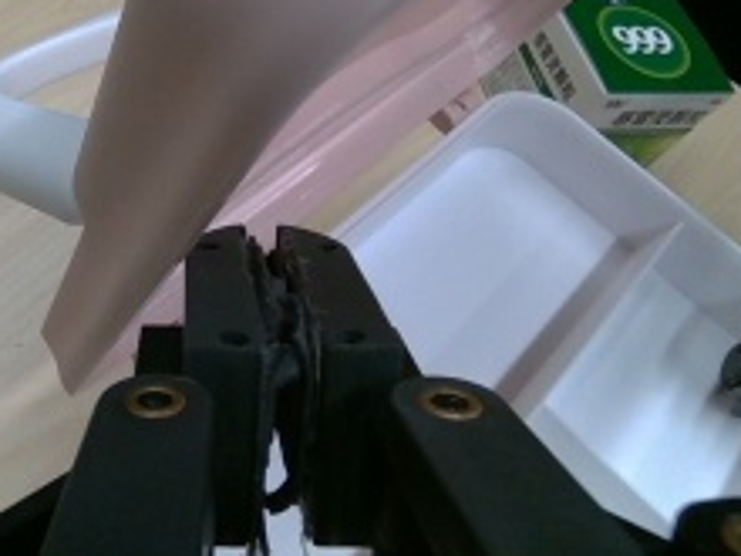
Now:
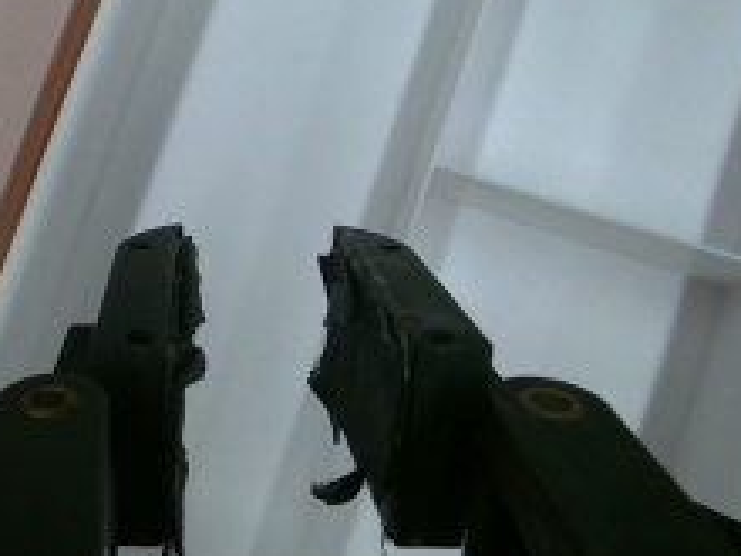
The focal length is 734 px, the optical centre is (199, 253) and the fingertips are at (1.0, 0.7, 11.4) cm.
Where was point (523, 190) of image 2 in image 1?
[576, 435]
